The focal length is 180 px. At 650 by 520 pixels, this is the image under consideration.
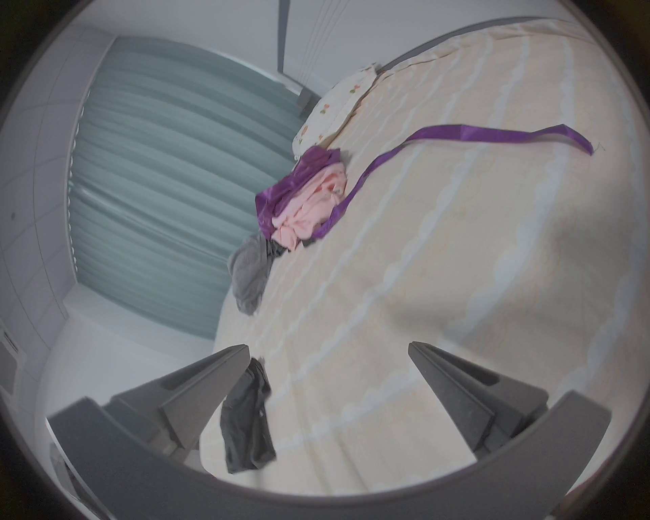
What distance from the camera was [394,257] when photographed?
0.543 ft

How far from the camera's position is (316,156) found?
0.30 m

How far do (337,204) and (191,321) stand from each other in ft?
9.19

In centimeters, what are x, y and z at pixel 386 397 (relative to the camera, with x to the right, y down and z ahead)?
(4.8, 10.7, 11.1)

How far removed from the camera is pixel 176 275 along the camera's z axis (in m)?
1.64

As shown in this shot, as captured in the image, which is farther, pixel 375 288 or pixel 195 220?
pixel 195 220

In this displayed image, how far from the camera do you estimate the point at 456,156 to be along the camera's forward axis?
0.14 m

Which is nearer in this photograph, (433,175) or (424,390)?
(424,390)

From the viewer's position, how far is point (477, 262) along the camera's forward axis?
99 millimetres

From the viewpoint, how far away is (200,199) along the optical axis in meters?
1.33

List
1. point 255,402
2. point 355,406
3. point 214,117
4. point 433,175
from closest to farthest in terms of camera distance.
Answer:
point 355,406
point 433,175
point 255,402
point 214,117

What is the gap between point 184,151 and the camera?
3.501 feet

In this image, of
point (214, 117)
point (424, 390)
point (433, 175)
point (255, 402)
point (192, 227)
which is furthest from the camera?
point (192, 227)

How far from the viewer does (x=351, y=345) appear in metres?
0.16

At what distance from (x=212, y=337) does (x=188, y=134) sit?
2698 millimetres

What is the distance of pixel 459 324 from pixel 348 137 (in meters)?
0.50

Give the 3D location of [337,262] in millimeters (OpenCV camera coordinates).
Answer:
(18, 3, 242)

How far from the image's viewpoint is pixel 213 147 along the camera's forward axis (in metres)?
1.14

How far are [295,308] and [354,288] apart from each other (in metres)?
0.14

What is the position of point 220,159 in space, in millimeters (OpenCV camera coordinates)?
(-870, -836, 1210)

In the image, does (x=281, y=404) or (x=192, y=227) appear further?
(x=192, y=227)

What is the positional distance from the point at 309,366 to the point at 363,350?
9.0 centimetres

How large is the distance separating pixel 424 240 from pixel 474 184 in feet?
0.22
